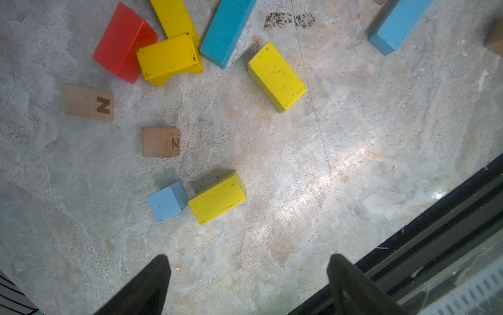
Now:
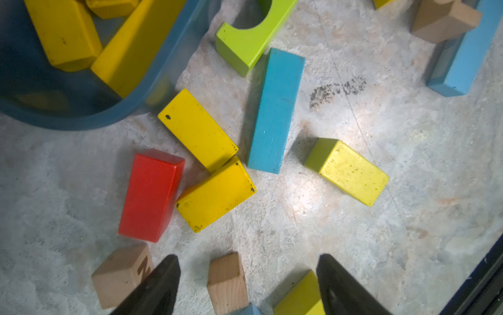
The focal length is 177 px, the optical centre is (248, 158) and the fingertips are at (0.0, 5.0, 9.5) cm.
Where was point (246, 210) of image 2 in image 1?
[194, 95]
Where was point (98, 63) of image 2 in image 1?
out of view
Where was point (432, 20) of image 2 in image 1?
out of view
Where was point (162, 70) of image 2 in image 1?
out of view
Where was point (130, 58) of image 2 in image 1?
out of view
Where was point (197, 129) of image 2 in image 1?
[170, 7]
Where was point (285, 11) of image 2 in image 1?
out of view
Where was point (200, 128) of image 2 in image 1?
[172, 7]
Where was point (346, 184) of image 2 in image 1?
[268, 80]
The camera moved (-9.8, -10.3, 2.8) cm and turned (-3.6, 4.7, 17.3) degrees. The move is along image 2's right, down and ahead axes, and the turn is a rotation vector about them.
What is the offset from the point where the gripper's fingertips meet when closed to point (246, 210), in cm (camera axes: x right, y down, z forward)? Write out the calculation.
Same point in image 1: (194, 95)
Lens distortion: small, but non-square pixels can throw off triangulation
Estimated depth ≈ 16.8 cm
Right of the camera ≈ -0.2 cm
Down from the camera ≈ 4.6 cm
Offset = (right, down, depth) - fingertips = (-0.2, 4.6, 16.8) - (0.0, 5.0, 9.5) = (-0.2, -0.4, 7.3) cm
Between the fingers? no
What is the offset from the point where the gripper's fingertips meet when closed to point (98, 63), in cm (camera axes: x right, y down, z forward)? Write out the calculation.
Same point in image 1: out of view, so can't triangulate
Estimated depth ≈ 12.1 cm
Right of the camera ≈ -10.3 cm
Down from the camera ≈ -6.1 cm
Offset = (right, down, depth) - fingertips = (-10.3, -6.1, 12.1) - (0.0, 5.0, 9.5) = (-10.3, -11.1, 2.6) cm
Between the fingers? no
